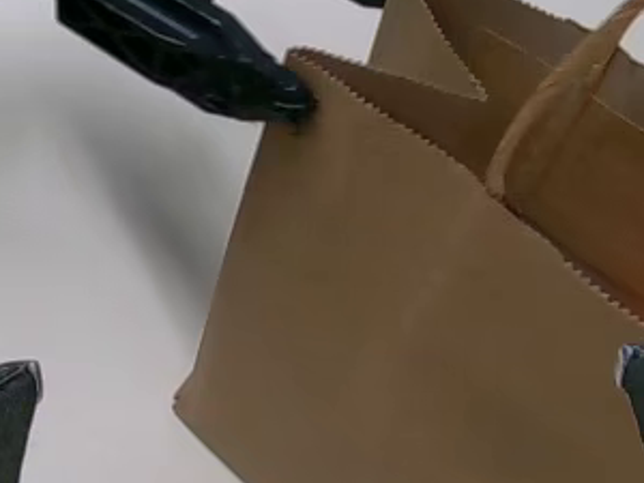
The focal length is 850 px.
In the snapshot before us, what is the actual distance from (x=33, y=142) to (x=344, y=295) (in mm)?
195

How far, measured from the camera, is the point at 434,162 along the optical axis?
0.606 ft

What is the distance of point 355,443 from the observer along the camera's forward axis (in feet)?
0.78

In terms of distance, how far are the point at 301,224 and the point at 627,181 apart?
0.10 metres

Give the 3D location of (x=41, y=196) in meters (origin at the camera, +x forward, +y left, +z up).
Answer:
(0.340, 0.114, 0.018)

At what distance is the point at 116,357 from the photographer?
0.30 m

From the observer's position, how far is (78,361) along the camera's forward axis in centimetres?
30.1

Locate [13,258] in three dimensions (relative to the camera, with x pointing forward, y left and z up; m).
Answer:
(0.320, 0.119, -0.007)

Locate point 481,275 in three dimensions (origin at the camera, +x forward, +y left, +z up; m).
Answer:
(0.187, -0.034, -0.008)

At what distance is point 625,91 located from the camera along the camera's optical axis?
0.24 m

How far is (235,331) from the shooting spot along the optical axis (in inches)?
10.01

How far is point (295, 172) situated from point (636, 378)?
12.3 cm

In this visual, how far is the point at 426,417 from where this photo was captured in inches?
8.48

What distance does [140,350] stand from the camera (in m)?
0.31

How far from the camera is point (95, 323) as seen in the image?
0.31 meters

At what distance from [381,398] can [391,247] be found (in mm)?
46
